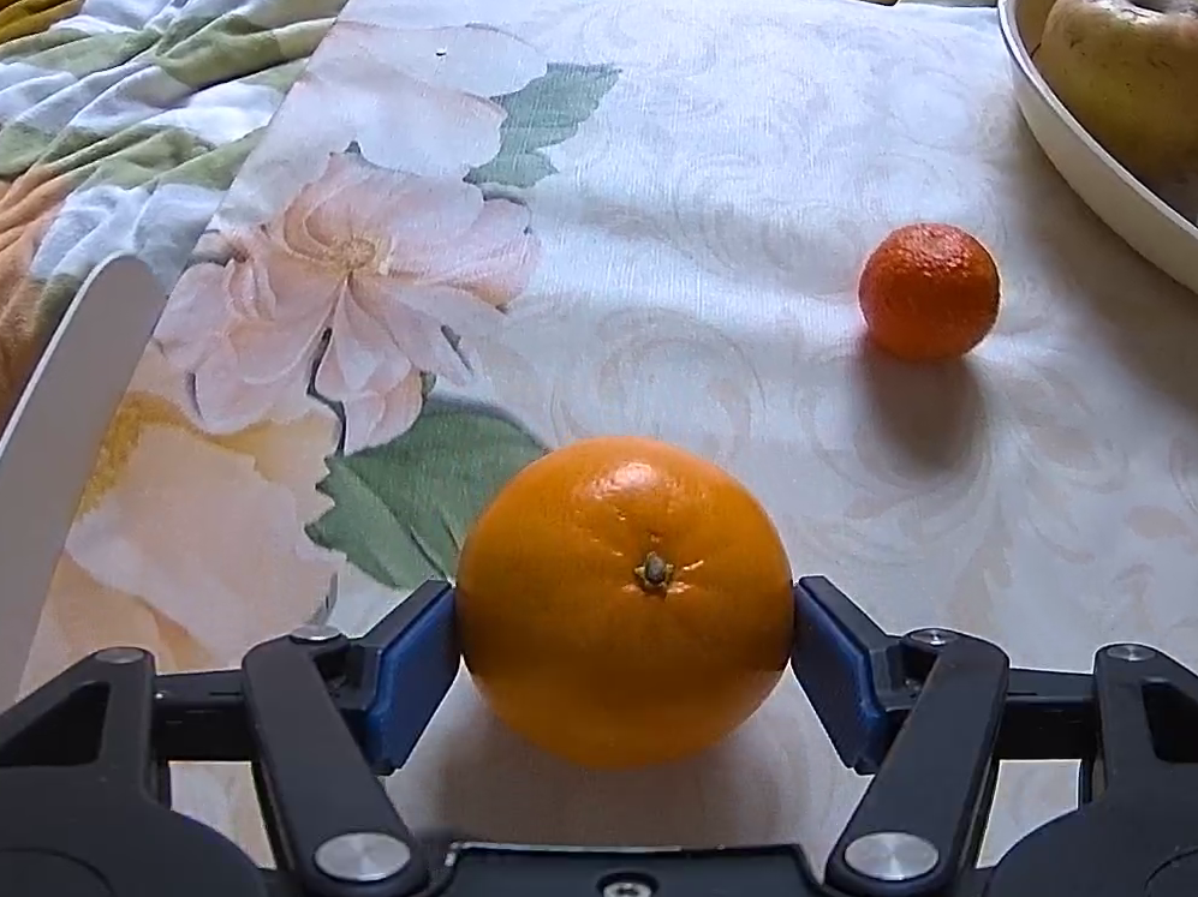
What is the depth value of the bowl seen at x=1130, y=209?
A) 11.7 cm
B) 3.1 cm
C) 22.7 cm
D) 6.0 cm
C

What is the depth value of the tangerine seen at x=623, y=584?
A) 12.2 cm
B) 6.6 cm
A

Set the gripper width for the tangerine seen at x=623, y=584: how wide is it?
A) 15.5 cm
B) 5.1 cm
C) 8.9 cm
B

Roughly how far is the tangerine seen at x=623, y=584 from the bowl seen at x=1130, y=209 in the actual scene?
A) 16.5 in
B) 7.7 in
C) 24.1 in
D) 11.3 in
B

